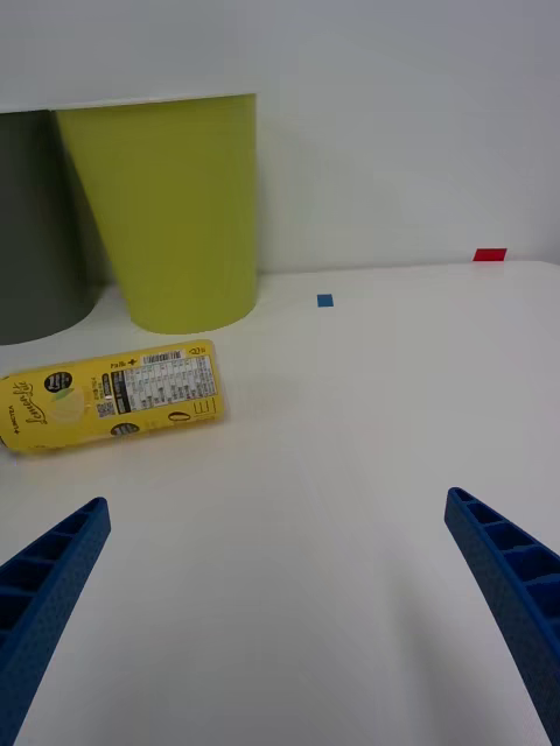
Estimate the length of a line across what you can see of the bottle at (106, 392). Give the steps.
Physical size: about 5.9 cm
Edges: (100, 357), (114, 434)
Size in the image = sqrt((114 - 100)^2 + (434 - 357)^2) = 78 px
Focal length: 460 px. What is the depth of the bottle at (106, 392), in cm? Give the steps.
Distance = focal length * physical size / size in the image = 460 * 5.9 / 78 = 34.8 cm
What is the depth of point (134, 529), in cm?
28.7
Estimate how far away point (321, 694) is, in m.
0.202
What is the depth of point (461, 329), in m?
0.486
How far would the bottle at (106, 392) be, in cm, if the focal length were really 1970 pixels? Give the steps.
Distance = focal length * physical size / size in the image = 1970 * 5.9 / 78 = 149.0 cm
